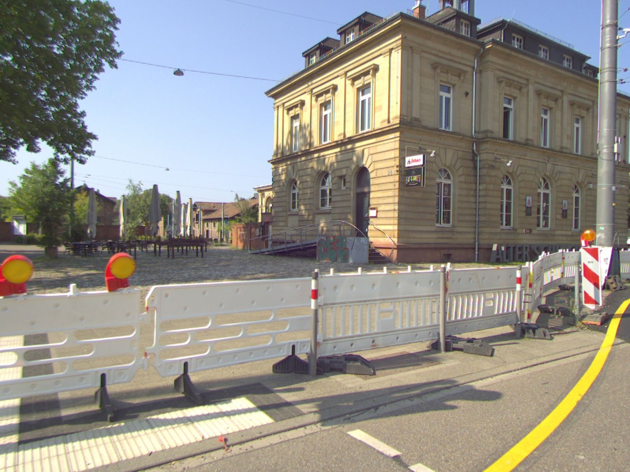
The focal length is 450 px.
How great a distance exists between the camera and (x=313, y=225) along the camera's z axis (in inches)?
1008

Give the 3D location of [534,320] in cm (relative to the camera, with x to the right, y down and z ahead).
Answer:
(391, 145, 811)

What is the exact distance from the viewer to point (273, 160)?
96.9 ft

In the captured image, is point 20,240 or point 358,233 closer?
point 358,233

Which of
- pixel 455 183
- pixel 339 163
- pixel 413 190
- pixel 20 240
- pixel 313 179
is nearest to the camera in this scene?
pixel 413 190

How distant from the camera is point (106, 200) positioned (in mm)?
75370

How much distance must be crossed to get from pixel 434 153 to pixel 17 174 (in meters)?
41.4

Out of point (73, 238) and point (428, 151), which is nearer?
point (428, 151)

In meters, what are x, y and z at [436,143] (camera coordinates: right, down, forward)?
(5.54, -4.03, 20.72)

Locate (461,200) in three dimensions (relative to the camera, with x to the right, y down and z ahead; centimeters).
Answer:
(701, -164, 2174)

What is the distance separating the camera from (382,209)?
67.5ft

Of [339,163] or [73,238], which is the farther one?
[73,238]

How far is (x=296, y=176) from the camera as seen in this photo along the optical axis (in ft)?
89.0

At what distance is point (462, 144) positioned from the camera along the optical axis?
2159 centimetres

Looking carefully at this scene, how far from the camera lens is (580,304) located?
992 centimetres

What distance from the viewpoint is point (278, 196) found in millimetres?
29165

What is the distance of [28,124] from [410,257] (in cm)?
1809

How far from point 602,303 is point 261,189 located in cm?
3577

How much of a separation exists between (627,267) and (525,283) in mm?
10309

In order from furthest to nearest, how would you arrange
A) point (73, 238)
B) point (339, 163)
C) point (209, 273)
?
point (73, 238) → point (339, 163) → point (209, 273)

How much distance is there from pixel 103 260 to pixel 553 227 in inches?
956

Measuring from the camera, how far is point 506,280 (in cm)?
711

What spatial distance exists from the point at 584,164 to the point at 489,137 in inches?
326
